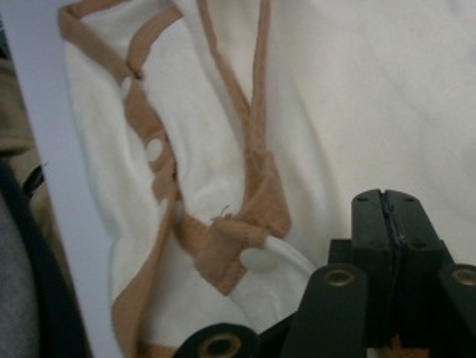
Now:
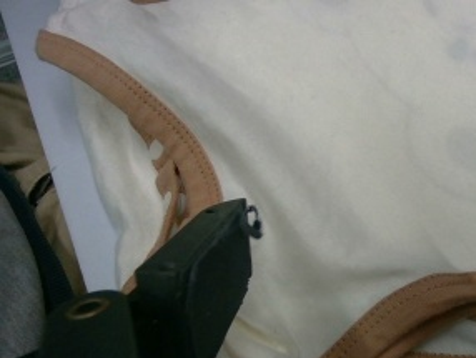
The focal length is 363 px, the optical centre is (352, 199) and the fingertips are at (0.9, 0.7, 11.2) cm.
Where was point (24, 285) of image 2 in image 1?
[16, 284]
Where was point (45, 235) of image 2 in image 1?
[40, 229]
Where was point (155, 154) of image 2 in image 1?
[153, 155]
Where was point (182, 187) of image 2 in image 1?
[179, 194]
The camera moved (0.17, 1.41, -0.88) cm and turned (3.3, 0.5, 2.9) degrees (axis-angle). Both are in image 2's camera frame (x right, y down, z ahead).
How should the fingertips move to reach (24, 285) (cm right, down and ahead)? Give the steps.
In image 1: (16, 284)
Lens distortion: small
Corrected for the turn = (16, 284) rotated by (-3.3, -0.5, -2.9) degrees = (10, 325)
Shift in y = 325 - 285 = 40 px
Pixels from centre = 325 - 199 = 126 px
Depth = (focal length * move down - pixels from centre * move ahead) / shift = (363 * 1.41 - 126 * (-0.88)) / 40 = (511.83 - (-110.88)) / 40 = 622.71 / 40 = 15.6 cm
Right of the camera = (x - centre x) * depth / focal length = (24 - 352) * 15.6 / 363 = -14.1 cm
Down from the camera = (y - centre y) * depth / focal length = (285 - 199) * 15.6 / 363 = 3.7 cm
Offset = (right, down, depth) - fingertips = (-14.1, 3.7, 15.6) - (0.9, 0.7, 11.2) = (-15.0, 3.0, 4.4) cm
Between the fingers? no
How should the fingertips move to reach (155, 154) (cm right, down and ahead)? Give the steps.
In image 1: (153, 155)
Lens distortion: small
Corrected for the turn = (153, 155) rotated by (-3.3, -0.5, -2.9) degrees = (148, 186)
Shift in y = 186 - 154 = 32 px
Pixels from centre = 186 - 199 = -13 px
Depth = (focal length * move down - pixels from centre * move ahead) / shift = (363 * 1.41 - (-13) * (-0.88)) / 32 = (511.83 - 11.44) / 32 = 500.39 / 32 = 15.6 cm
Right of the camera = (x - centre x) * depth / focal length = (155 - 352) * 15.6 / 363 = -8.5 cm
Down from the camera = (y - centre y) * depth / focal length = (154 - 199) * 15.6 / 363 = -1.9 cm
Offset = (right, down, depth) - fingertips = (-8.5, -1.9, 15.6) - (0.9, 0.7, 11.2) = (-9.4, -2.6, 4.4) cm
Between the fingers? no
